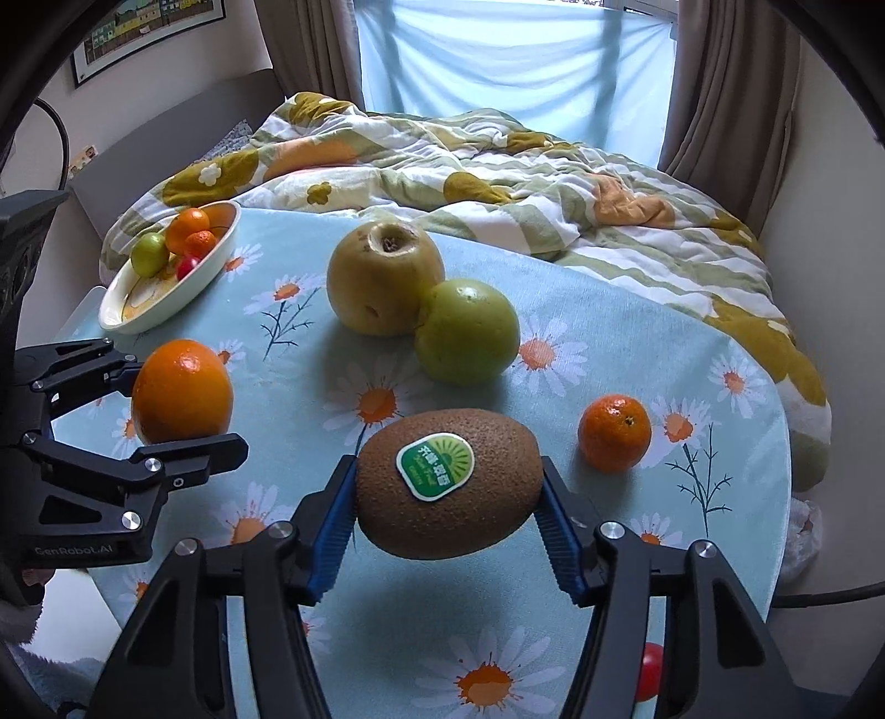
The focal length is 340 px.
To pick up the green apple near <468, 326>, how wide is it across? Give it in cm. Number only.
5
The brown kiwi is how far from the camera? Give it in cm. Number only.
9
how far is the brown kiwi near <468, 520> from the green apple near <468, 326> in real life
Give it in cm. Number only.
9
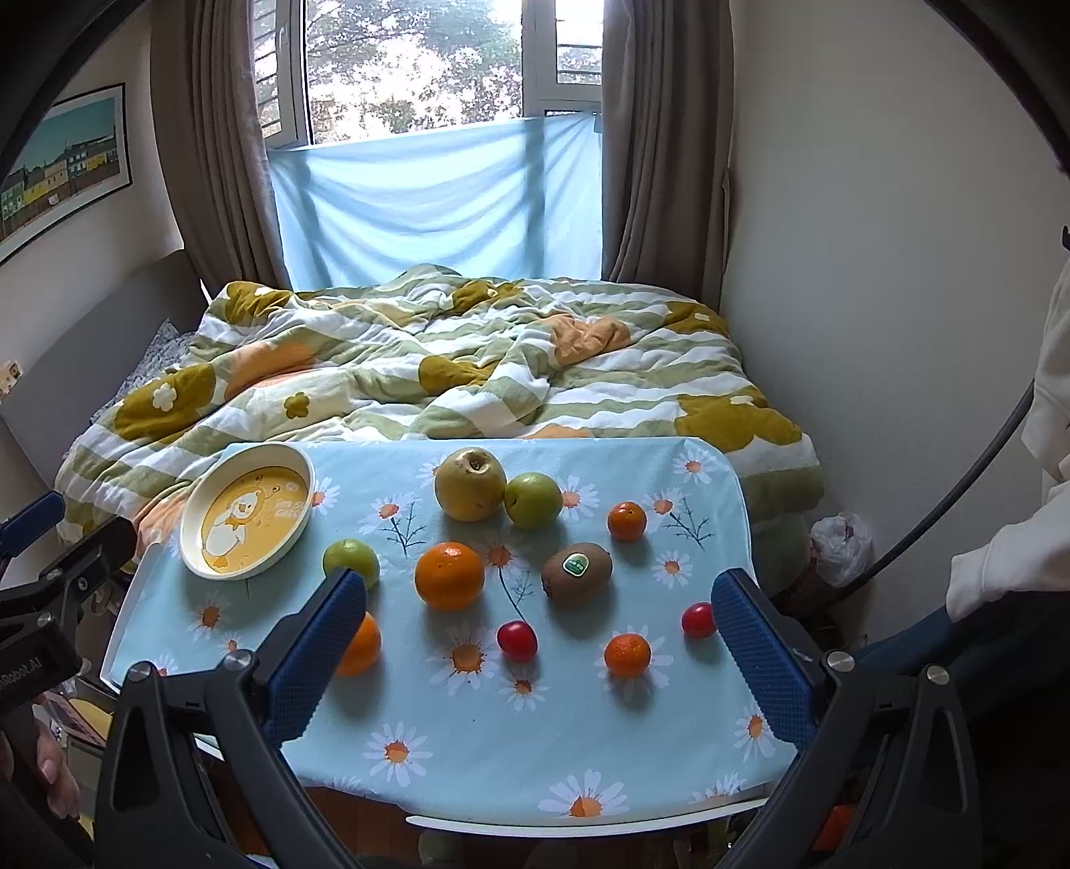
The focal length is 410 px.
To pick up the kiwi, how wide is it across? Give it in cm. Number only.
6
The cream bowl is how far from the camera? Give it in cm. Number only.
40
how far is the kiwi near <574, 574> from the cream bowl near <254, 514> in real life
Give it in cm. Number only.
37
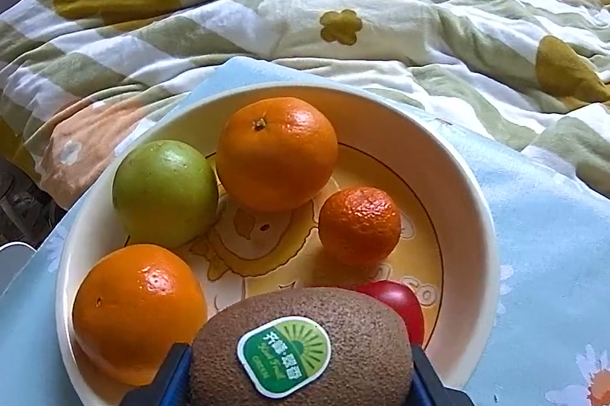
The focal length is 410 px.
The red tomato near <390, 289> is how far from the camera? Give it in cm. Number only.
15
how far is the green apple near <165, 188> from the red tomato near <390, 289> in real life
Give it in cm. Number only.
11
